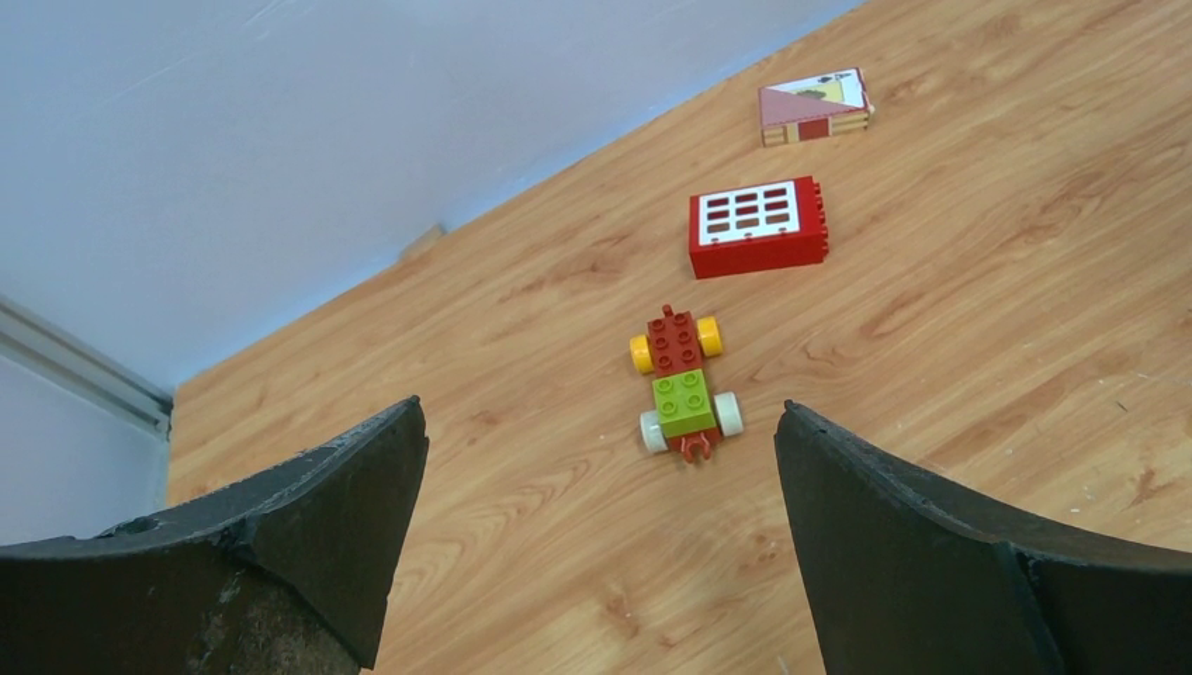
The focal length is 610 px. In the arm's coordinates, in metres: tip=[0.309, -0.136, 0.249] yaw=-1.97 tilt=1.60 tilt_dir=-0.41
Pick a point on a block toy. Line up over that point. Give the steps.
Block toy: pixel (693, 418)
Spot straight below the gripper: (745, 650)
Offset right in the picture ≈ -0.006 m
Offset up in the picture ≈ 0.117 m
Picture right, in the arm's axes = (cos(yaw), sin(yaw)) = (cos(-1.97), sin(-1.97)) = (-0.389, -0.921)
Picture up, in the arm's axes = (-sin(yaw), cos(yaw)) = (0.921, -0.389)
Move = offset right × picture right + offset up × picture up = -0.006 × (-0.389, -0.921) + 0.117 × (0.921, -0.389) = (0.110, -0.040) m
Goal = tip + move = (0.309, -0.136) + (0.110, -0.040) = (0.419, -0.176) m
Length of the move = √(0.110² + (-0.040)²) = 0.117 m
Already lined up (within 0.02 m)? 0.117 ≥ 0.02, so no
